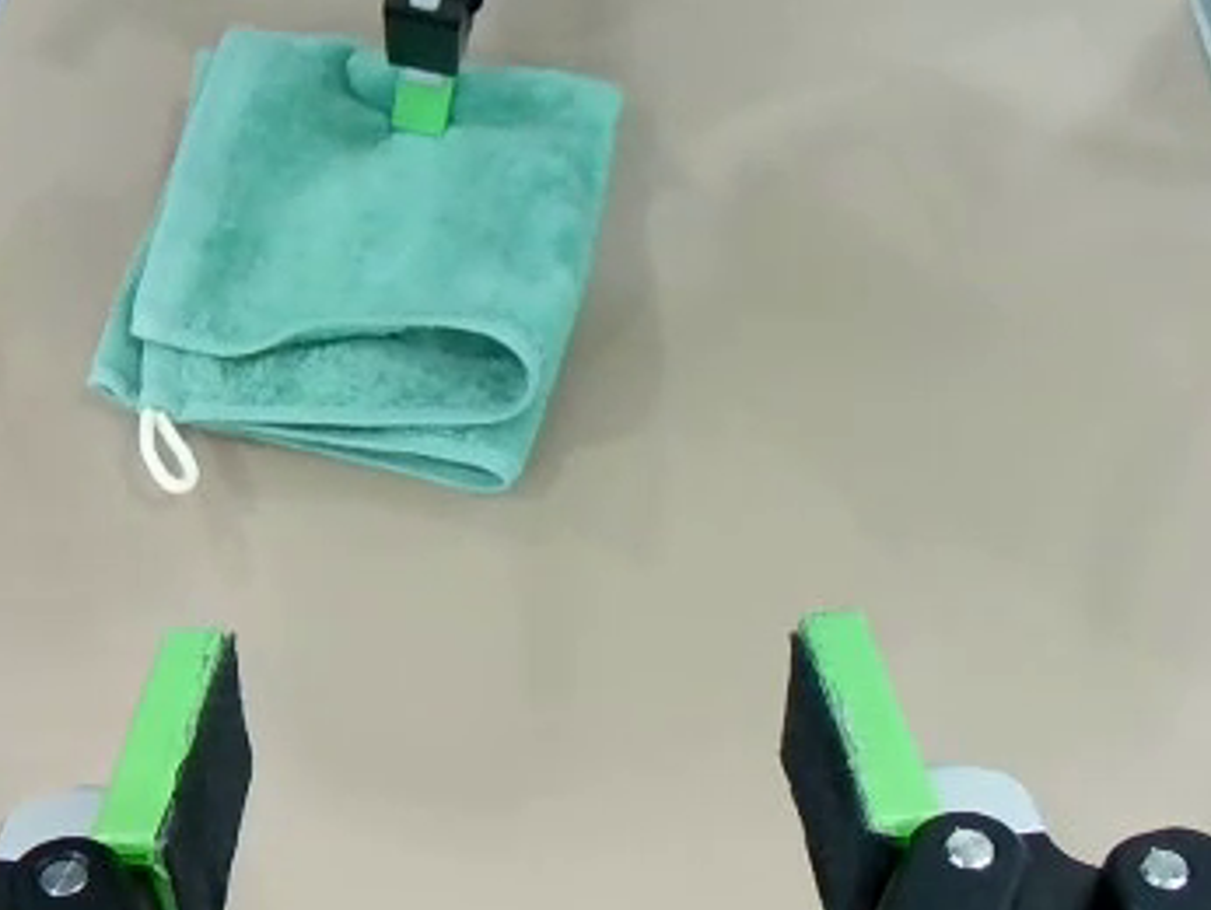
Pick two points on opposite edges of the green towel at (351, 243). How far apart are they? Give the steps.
Real size ≈ 17.0 cm
Opposite edges: (164, 200), (583, 297)
Apparent size = √((583 - 164)² + (297 - 200)²) = 430 px
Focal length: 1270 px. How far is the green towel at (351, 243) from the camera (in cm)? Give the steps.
Distance = focal length · real size / apparent size = 1270 · 17.0 / 430 = 50.2 cm
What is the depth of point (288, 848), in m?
0.40
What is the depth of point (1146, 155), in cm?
53.2
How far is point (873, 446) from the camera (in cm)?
46.5
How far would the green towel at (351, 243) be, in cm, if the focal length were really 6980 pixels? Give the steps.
Distance = focal length · real size / apparent size = 6980 · 17.0 / 430 = 276.0 cm
